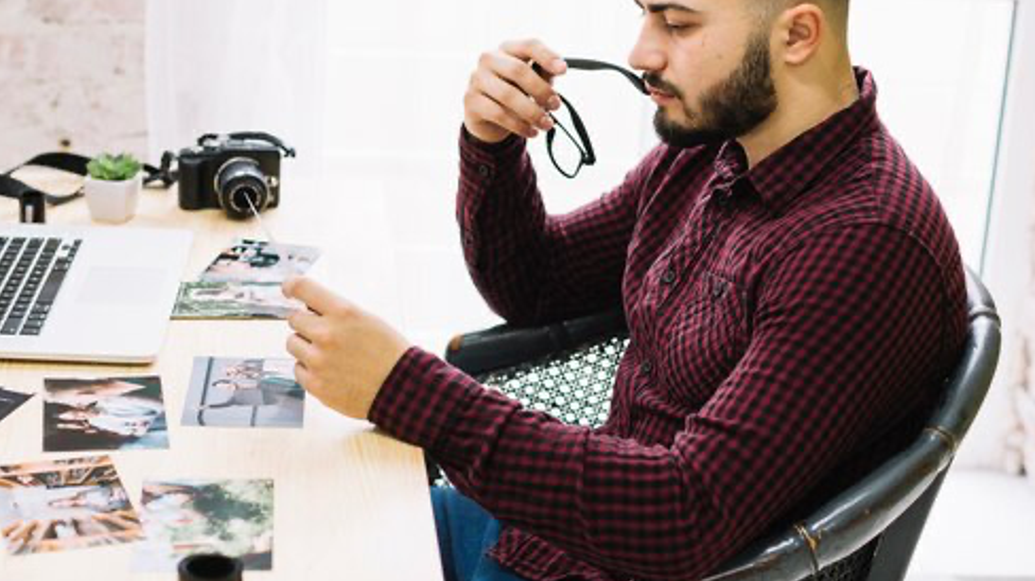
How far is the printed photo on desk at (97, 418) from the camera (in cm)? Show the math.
Edge pixels: (41, 417), (166, 413)
Actual size ≈ 12.2 cm
Size in the image = √((166 − 41)² + (417 − 413)²) = 125 px
Focal length ≈ 1420 px
Distance from the camera = focal length × actual size ÷ size in the image = 1420 × 12.2 ÷ 125 = 138.6 cm
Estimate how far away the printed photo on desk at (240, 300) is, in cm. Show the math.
Edge pixels: (174, 304), (294, 305)
Actual size ≈ 14.2 cm
Size in the image = √((294 − 174)² + (305 − 304)²) = 120 px
Distance from the camera = focal length × actual size ÷ size in the image = 1420 × 14.2 ÷ 120 = 168.0 cm
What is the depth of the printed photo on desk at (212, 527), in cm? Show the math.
Edge pixels: (141, 524), (274, 524)
Actual size ≈ 11.3 cm
Size in the image = 274 − 141 = 133 px
Distance from the camera = focal length × actual size ÷ size in the image = 1420 × 11.3 ÷ 133 = 120.6 cm
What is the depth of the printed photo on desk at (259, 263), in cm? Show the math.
Edge pixels: (212, 260), (315, 263)
Actual size ≈ 13.3 cm
Size in the image = √((315 − 212)² + (263 − 260)²) = 103 px
Distance from the camera = focal length × actual size ÷ size in the image = 1420 × 13.3 ÷ 103 = 183.4 cm
